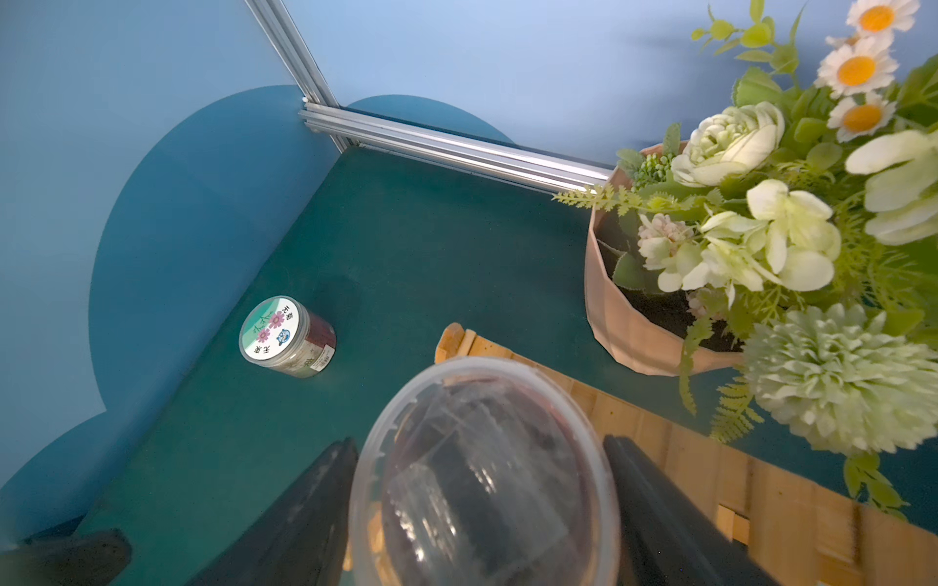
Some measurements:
<question>Please report the distance between the fingertips and the flower-labelled jar.</question>
<answer>Roughly 37.9 cm.</answer>
<question>What distance is the lid at x=483, y=491 from the robot's fingertips?</question>
<answer>Distance is 1.3 cm.</answer>
